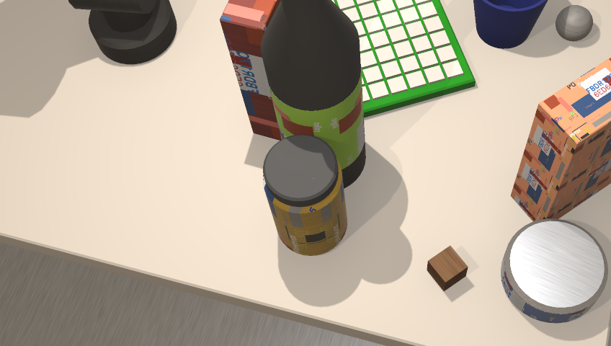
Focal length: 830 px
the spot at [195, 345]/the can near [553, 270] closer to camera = the can near [553, 270]
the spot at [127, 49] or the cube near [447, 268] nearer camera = the cube near [447, 268]
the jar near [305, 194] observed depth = 65 centimeters
